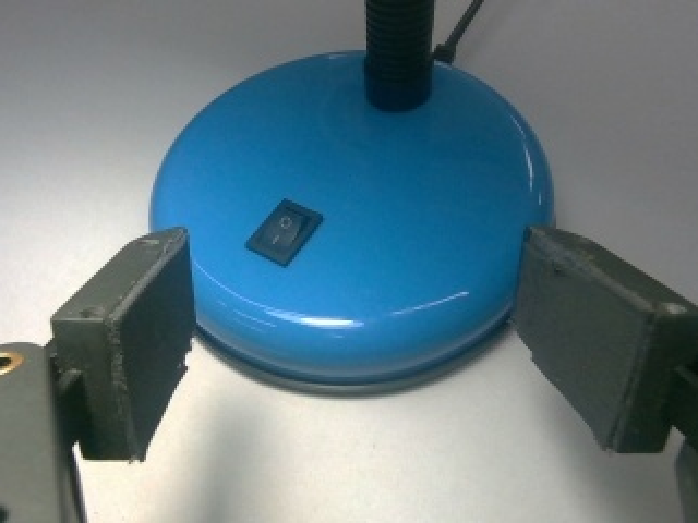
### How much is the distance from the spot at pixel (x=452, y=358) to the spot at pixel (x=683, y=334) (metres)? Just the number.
0.073

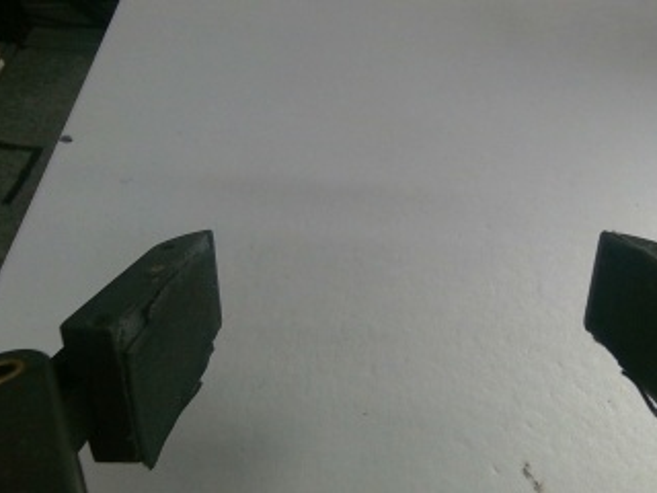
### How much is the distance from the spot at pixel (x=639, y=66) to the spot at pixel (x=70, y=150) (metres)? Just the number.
0.301

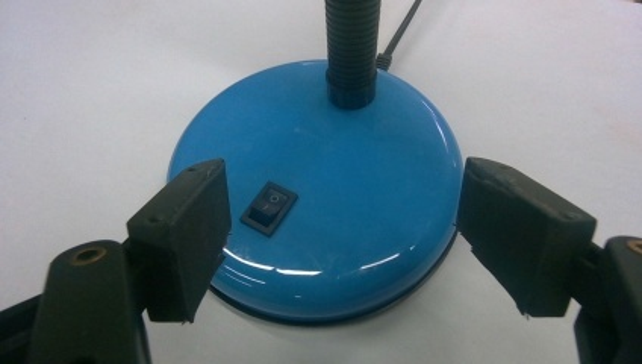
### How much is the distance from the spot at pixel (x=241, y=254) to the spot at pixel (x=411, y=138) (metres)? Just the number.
0.090

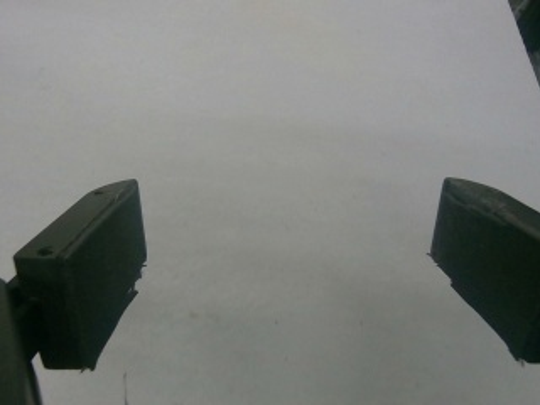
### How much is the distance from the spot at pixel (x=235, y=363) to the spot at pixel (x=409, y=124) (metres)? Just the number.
0.124

